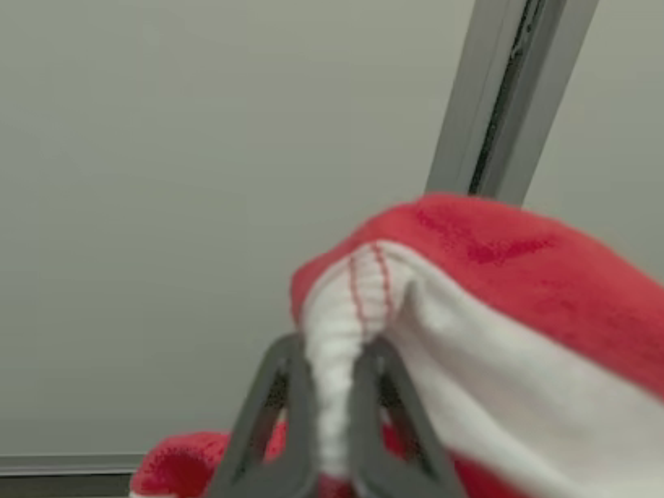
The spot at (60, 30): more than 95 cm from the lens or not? No
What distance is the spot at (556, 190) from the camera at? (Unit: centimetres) 53.5 cm
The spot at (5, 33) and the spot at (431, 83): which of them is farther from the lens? The spot at (431, 83)
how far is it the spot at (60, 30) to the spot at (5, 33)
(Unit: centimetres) 2.7 cm
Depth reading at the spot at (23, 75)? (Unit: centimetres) 43.1 cm
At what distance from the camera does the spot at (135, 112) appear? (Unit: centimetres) 45.5 cm
